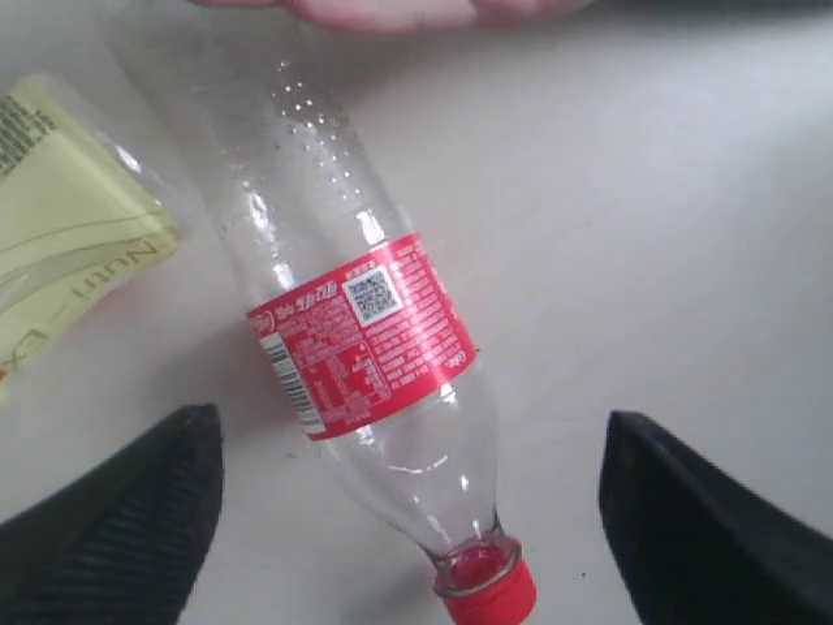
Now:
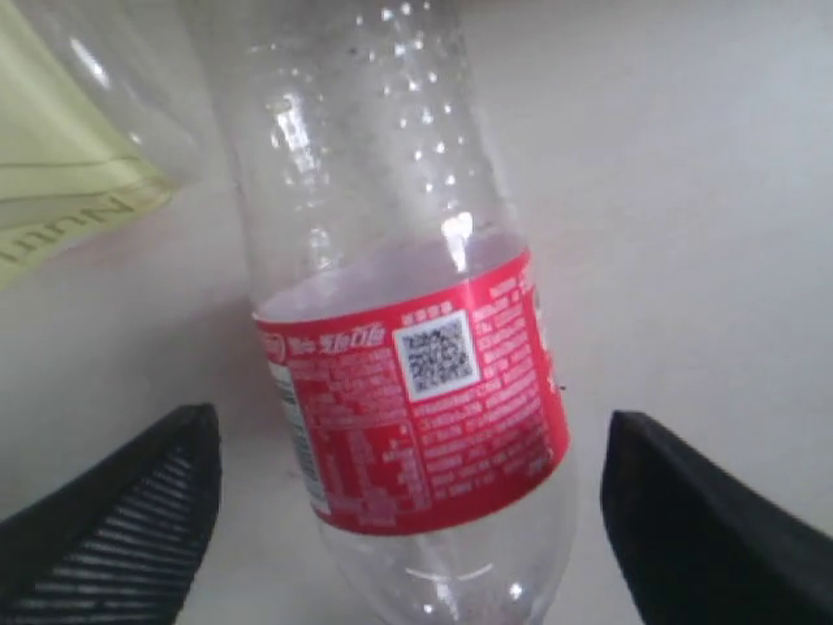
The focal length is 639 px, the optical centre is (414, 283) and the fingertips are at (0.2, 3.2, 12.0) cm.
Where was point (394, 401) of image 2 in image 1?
[352, 329]
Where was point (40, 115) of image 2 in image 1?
[101, 190]
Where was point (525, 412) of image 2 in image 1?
[438, 326]
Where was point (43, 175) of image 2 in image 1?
[104, 228]
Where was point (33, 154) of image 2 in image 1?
[96, 214]
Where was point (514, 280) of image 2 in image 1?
[412, 247]
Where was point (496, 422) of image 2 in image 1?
[421, 333]
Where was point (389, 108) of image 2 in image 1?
[311, 157]
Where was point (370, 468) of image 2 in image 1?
[346, 379]
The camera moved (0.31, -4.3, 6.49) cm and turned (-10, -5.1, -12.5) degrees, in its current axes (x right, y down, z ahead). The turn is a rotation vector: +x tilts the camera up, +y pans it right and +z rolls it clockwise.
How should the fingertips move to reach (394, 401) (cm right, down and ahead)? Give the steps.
In image 1: (352, 329)
Lens distortion: small
Without the rotation = (352, 329) rotated by (10, 5.1, 12.5) degrees = (412, 210)
Shift in y = 210 - 401 = -191 px
Pixels from centre = 210 - 283 = -73 px
Depth = (focal length * move down - pixels from centre * move ahead) / shift = (639 * (-4.3) - (-73) * 6.49) / (-191) = (-2747.7 - (-473.77)) / (-191) = -2273.93 / (-191) = 11.9 cm
Right of the camera = (x - centre x) * depth / focal length = (394 - 414) * 11.9 / 639 = -0.4 cm
Down from the camera = (y - centre y) * depth / focal length = (401 - 283) * 11.9 / 639 = 2.2 cm
From the fingertips = (right, down, depth) - fingertips = (-0.4, 2.2, 11.9) - (0.2, 3.2, 12.0) = (-0.6, -1.0, -0.1) cm
Between the fingers? yes
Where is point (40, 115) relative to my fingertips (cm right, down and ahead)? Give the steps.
In image 1: (101, 190)
Lens distortion: small
Without the rotation = (101, 190) rotated by (10, 5.1, 12.5) degrees = (194, 17)
Shift in x = 194 - 40 = 154 px
Pixels from centre = 194 - 414 = -220 px
Depth = (focal length * move right - pixels from centre * move ahead) / shift = (639 * 0.31 - (-220) * 6.49) / 154 = (198.09 - (-1427.8)) / 154 = 1625.89 / 154 = 10.6 cm
Right of the camera = (x - centre x) * depth / focal length = (40 - 414) * 10.6 / 639 = -6.2 cm
Down from the camera = (y - centre y) * depth / focal length = (115 - 283) * 10.6 / 639 = -2.8 cm
From the fingertips = (right, down, depth) - fingertips = (-6.2, -2.8, 10.6) - (0.2, 3.2, 12.0) = (-6.4, -6.0, -1.4) cm
Between the fingers? no
